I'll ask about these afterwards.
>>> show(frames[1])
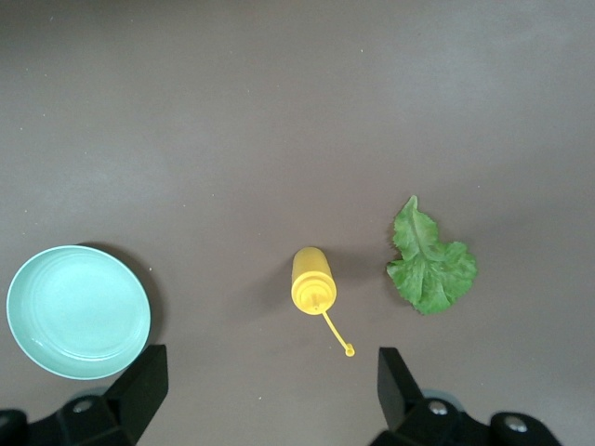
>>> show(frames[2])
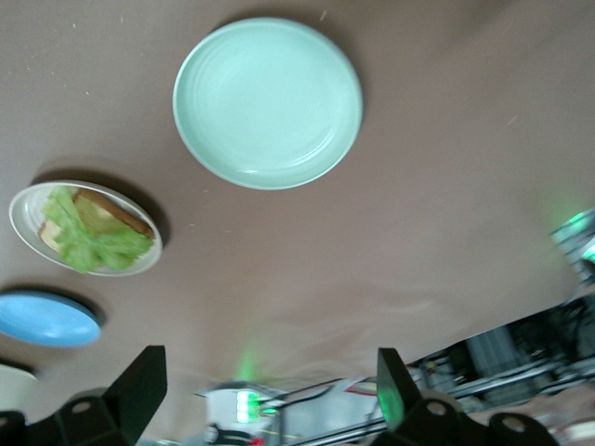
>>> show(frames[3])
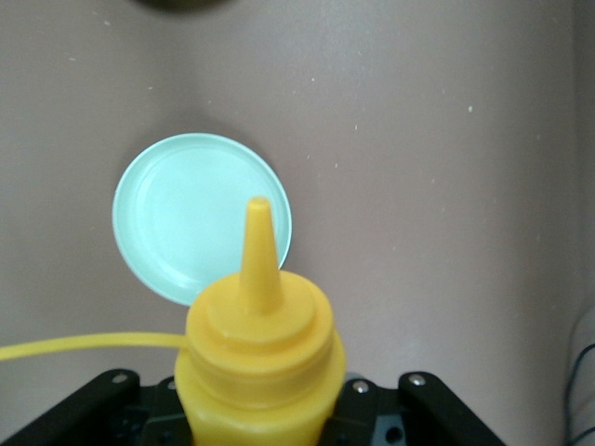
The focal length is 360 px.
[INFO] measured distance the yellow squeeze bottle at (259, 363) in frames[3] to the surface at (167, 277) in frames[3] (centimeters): 36.4
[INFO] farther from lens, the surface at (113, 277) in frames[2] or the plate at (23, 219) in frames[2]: surface at (113, 277) in frames[2]
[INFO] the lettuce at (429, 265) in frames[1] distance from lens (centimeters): 51.2
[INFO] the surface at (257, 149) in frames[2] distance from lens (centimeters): 43.8
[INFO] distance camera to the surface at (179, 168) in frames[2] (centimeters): 46.7
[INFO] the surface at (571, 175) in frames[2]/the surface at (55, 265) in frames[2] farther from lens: surface at (55, 265) in frames[2]
